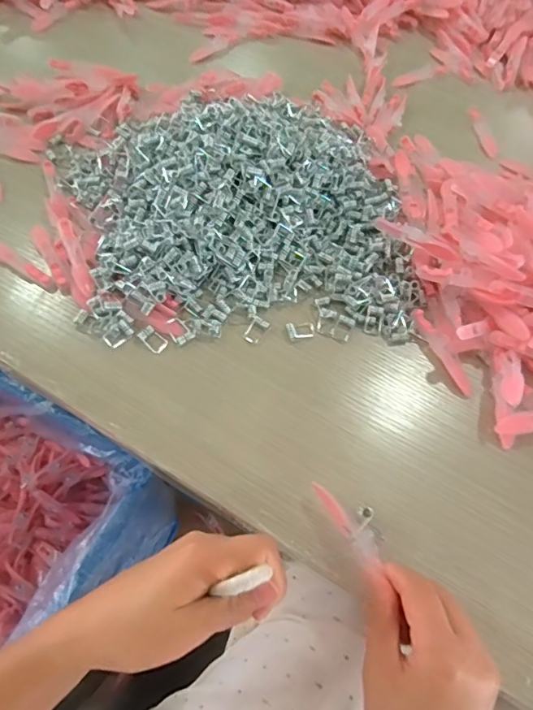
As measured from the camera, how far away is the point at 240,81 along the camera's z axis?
0.522 metres

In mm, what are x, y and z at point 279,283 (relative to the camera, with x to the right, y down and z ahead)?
(11, -61, 418)

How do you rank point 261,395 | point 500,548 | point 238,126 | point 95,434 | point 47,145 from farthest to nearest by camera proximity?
point 95,434
point 47,145
point 238,126
point 261,395
point 500,548

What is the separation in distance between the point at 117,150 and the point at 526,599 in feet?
1.595

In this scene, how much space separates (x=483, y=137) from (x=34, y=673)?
1.971 ft

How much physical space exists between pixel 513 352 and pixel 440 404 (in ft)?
0.225

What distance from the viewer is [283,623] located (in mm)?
362

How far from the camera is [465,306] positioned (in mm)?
404

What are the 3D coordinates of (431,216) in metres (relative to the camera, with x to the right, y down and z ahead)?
(0.146, -0.123, 0.435)

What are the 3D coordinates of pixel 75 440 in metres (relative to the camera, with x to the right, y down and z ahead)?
(-0.289, 0.130, 0.745)

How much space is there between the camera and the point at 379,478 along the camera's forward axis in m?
0.345

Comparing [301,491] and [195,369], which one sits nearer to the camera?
[301,491]

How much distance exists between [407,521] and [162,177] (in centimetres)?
34.0

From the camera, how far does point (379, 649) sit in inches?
10.52

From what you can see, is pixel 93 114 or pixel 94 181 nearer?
pixel 94 181

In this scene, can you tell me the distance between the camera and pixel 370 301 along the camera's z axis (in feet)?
1.324

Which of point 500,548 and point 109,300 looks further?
point 109,300

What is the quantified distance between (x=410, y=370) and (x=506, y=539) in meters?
0.134

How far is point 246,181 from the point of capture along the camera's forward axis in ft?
1.389

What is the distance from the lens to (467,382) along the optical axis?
38.4 centimetres

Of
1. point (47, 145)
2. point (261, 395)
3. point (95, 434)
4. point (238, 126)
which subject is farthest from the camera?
point (95, 434)

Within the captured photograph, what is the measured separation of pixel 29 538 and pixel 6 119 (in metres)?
0.585

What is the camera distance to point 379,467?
0.349 meters
